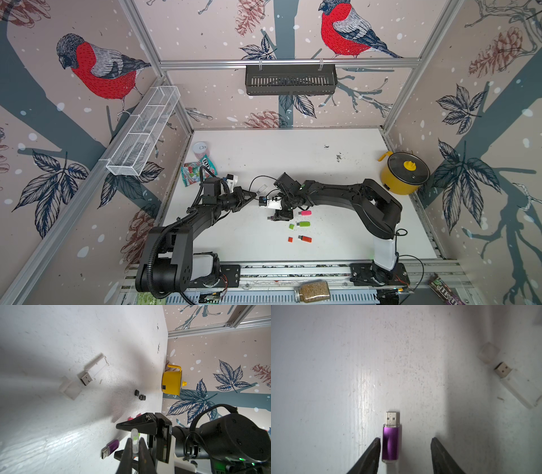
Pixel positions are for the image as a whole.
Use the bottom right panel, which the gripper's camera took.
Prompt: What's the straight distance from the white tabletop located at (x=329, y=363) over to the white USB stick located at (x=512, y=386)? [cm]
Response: 21.1 cm

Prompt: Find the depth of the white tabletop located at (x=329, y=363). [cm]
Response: 11.4 cm

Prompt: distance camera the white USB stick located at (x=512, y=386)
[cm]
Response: 10.4 cm

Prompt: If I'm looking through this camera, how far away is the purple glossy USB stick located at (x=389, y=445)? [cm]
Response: 9.9 cm

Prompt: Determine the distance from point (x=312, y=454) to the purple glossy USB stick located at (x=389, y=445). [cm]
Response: 8.8 cm

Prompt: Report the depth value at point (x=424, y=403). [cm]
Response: 10.9 cm

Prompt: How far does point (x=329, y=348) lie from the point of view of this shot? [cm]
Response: 11.6 cm

